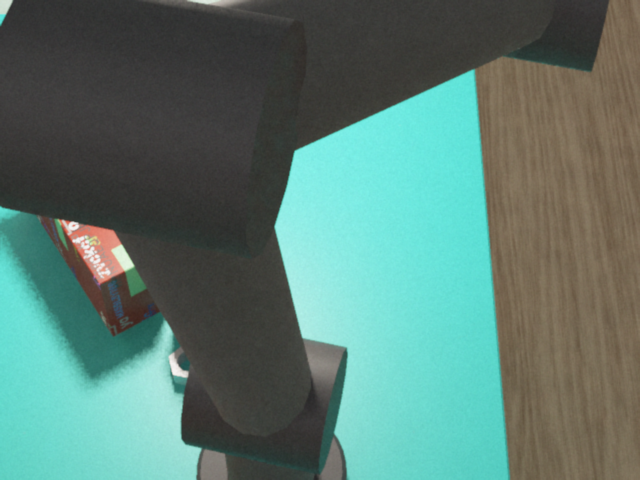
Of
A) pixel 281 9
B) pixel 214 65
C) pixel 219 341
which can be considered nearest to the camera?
pixel 214 65

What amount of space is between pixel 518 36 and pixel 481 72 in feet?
6.160

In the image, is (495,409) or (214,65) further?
(495,409)

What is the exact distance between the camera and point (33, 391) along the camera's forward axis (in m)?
1.193

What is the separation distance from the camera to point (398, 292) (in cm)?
125.0

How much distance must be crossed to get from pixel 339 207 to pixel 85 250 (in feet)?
0.878

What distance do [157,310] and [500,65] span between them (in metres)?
1.541

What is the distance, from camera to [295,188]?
4.315ft

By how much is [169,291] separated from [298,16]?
0.495 feet

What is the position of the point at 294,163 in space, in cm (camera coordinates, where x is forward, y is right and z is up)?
(133.2, -2.6, 7.7)

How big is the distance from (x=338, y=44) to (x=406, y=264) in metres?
0.692

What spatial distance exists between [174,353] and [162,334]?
3.7 cm

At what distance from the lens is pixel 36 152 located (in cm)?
49.8

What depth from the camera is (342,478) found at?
3.643 feet

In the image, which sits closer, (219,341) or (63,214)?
(63,214)

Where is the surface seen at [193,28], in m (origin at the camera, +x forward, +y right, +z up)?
(0.498, -0.047, 0.079)

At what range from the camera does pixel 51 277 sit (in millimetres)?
1258

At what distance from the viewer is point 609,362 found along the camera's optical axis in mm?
2265

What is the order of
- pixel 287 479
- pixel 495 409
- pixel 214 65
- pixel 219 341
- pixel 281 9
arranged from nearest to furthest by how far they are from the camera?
1. pixel 214 65
2. pixel 281 9
3. pixel 219 341
4. pixel 287 479
5. pixel 495 409

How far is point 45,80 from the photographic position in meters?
0.492

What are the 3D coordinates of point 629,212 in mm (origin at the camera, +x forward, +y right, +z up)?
(2435, 568, 50)

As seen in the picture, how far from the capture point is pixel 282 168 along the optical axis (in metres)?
0.552
